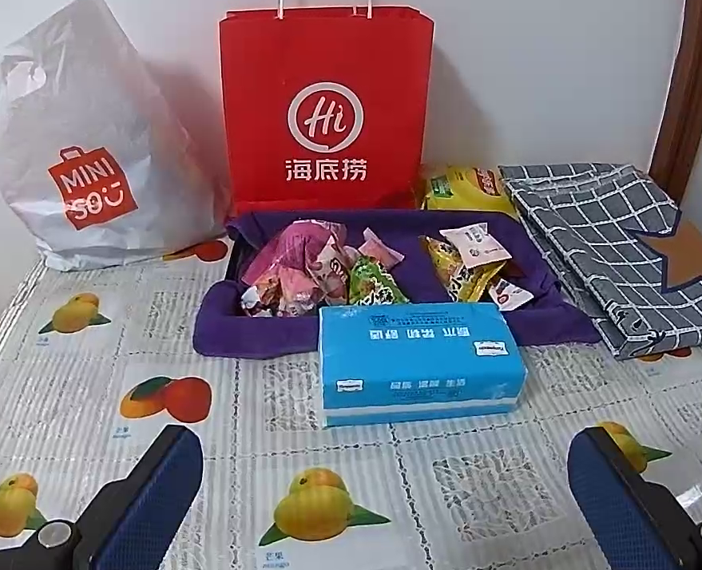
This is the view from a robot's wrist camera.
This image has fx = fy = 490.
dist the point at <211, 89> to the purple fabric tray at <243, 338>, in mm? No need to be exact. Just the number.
358
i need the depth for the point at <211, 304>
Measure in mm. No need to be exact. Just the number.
441
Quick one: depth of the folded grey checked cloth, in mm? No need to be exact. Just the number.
552
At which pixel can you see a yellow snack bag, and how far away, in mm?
<462, 191>, 634 mm
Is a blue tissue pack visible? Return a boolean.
True
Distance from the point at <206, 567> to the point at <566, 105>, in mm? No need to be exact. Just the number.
734
